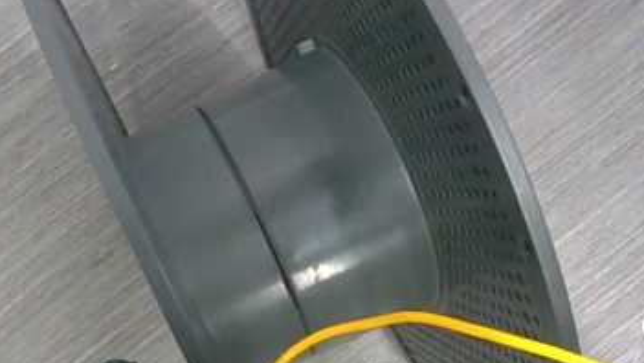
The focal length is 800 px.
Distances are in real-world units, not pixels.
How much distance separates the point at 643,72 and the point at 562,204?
0.067m

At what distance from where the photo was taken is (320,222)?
195mm

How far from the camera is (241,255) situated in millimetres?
190

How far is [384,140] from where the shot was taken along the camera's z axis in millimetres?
198

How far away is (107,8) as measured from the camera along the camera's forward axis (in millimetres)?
330

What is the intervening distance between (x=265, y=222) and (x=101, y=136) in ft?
0.212

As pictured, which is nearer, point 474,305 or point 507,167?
point 507,167

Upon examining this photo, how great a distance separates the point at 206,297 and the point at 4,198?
6.54 inches

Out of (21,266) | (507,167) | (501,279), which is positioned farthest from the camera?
(21,266)

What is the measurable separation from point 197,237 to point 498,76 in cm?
20.2

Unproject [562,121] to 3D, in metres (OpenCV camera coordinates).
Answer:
(0.102, -0.024, 0.355)

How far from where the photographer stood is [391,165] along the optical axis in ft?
0.647

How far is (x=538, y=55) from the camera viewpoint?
0.355 m

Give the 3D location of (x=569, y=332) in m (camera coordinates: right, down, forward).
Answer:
(0.046, 0.028, 0.148)

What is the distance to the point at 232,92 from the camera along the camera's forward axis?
0.706 feet

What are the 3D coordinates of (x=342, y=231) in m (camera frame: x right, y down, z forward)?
(0.005, 0.013, 0.196)

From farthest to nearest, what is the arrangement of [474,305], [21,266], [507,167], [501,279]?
[21,266]
[474,305]
[501,279]
[507,167]

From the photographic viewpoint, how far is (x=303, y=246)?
7.62 inches

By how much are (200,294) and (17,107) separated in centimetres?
17.4

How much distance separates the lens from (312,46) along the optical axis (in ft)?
0.741

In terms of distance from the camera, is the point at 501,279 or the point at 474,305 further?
the point at 474,305

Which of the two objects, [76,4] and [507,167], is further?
[76,4]

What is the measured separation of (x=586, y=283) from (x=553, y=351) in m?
0.213
